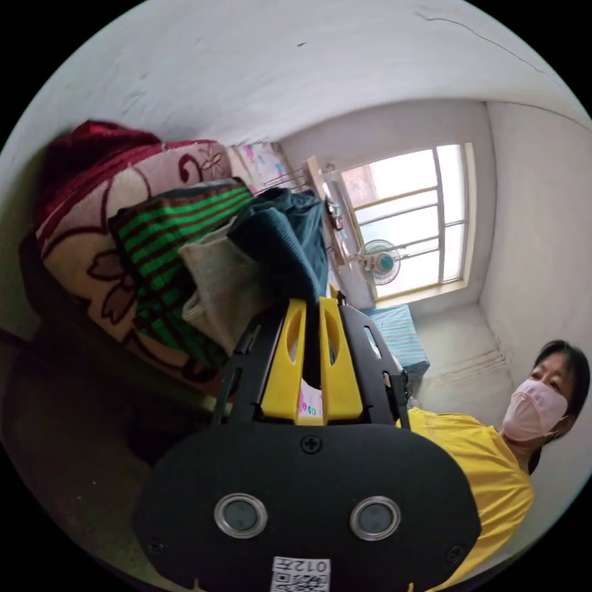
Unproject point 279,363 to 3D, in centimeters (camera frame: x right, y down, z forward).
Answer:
(-0.8, 2.9, 7.9)

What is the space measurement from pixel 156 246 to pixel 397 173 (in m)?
2.628

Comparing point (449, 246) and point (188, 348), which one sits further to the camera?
point (449, 246)

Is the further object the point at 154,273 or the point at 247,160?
the point at 247,160

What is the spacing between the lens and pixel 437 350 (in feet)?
8.980

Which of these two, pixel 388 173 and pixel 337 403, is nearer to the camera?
pixel 337 403

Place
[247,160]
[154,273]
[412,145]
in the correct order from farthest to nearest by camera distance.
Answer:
[412,145]
[247,160]
[154,273]

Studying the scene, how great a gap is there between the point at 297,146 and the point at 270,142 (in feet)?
1.497

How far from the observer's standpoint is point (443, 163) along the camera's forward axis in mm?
1586

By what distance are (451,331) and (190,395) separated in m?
4.004

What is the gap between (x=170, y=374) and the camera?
27.4 centimetres

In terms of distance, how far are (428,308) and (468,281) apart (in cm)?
93.2

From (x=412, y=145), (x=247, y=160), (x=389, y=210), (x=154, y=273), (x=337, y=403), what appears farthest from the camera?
(x=389, y=210)

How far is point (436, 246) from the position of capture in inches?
95.77

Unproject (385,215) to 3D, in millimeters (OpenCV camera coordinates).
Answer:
(1204, -1109, 2297)

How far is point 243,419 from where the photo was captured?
0.189ft

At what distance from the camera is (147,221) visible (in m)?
0.169

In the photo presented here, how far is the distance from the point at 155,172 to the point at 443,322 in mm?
4186

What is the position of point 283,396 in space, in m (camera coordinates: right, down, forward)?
(-0.005, 0.038, 0.066)

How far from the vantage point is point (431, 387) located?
244.1 cm

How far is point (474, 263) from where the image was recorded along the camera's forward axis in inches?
89.33

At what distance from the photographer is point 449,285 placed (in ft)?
9.199

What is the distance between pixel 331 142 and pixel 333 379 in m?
2.371
